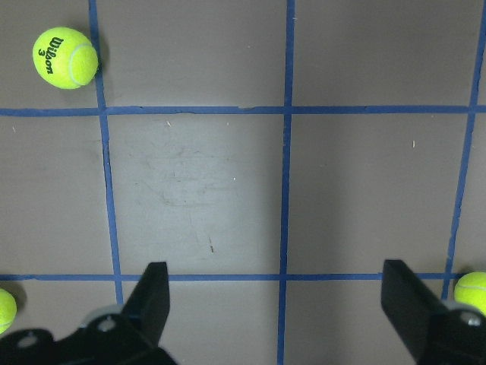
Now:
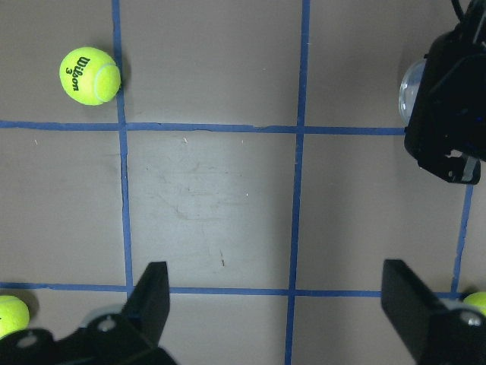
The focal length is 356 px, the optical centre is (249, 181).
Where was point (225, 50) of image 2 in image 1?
[207, 27]
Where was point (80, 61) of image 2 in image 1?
[53, 42]
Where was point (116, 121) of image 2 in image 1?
[96, 105]
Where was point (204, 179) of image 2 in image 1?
[190, 163]
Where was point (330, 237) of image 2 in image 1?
[321, 220]
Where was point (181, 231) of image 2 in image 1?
[168, 218]
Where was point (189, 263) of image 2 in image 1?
[177, 250]
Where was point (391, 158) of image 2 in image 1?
[382, 137]
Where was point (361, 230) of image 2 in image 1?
[353, 213]
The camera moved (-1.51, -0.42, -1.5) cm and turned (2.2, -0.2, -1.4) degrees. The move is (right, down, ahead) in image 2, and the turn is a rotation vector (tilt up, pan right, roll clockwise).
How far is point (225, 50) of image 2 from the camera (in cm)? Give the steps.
Match in image 1: (207, 27)
Lens distortion: small
With the camera's turn undone = (207, 27) rotated by (-2.2, 0.2, 1.4) degrees = (212, 42)
Shift in x = 212 - 225 = -13 px
Pixels from centre = 212 - 249 = -37 px
Depth = (focal length * move right - pixels from centre * move ahead) / shift = (356 * (-1.51) - (-37) * (-1.5)) / (-13) = (-537.56 - 55.5) / (-13) = -593.06 / (-13) = 45.6 cm
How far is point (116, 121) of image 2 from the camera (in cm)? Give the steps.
Match in image 1: (96, 105)
Lens distortion: small
With the camera's turn undone = (96, 105) rotated by (-2.2, 0.2, 1.4) degrees = (100, 116)
Shift in x = 100 - 116 = -16 px
Pixels from centre = 100 - 249 = -149 px
Depth = (focal length * move right - pixels from centre * move ahead) / shift = (356 * (-1.51) - (-149) * (-1.5)) / (-16) = (-537.56 - 223.5) / (-16) = -761.06 / (-16) = 47.6 cm
